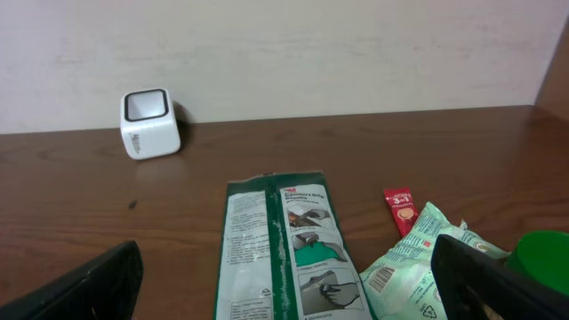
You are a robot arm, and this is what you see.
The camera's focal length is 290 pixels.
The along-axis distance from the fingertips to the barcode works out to 119 millimeters.
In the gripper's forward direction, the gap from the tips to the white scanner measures 370 millimeters.
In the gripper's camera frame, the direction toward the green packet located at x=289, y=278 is down.
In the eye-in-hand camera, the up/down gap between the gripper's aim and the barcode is 135 millimeters down.
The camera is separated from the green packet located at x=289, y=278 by 259 millimeters.
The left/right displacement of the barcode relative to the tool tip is 88 millimeters to the right.
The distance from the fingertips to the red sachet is 305 millimeters.
